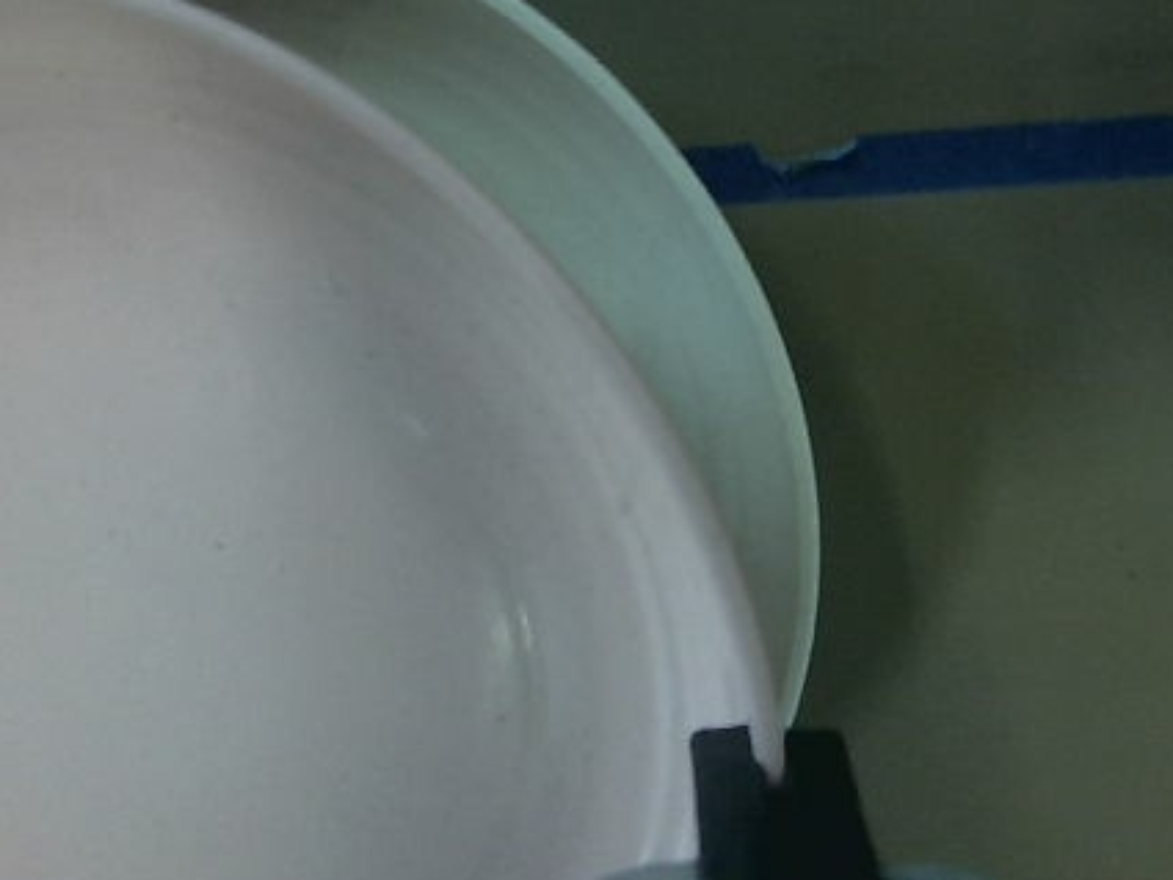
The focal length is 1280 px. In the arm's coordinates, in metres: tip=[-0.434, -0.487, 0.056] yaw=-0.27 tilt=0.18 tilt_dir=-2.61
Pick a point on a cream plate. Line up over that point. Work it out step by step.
Cream plate: at (263, 616)
Where the gripper would land: (779, 644)
Offset right in the picture ≈ -0.080 m
Offset up in the picture ≈ 0.008 m
Picture right, in the arm's axes = (cos(yaw), sin(yaw)) = (cos(-0.27), sin(-0.27)) = (0.964, -0.267)
Picture up, in the arm's axes = (-sin(yaw), cos(yaw)) = (0.267, 0.964)
Move = offset right · picture right + offset up · picture up = -0.080 · (0.964, -0.267) + 0.008 · (0.267, 0.964) = (-0.075, 0.029) m
New position = tip + move = (-0.434, -0.487) + (-0.075, 0.029) = (-0.509, -0.458) m
Distance to move = √((-0.075)² + 0.029²) = 0.080 m
Lined up before the move (within 0.02 m)? 0.080 ≥ 0.02, so no
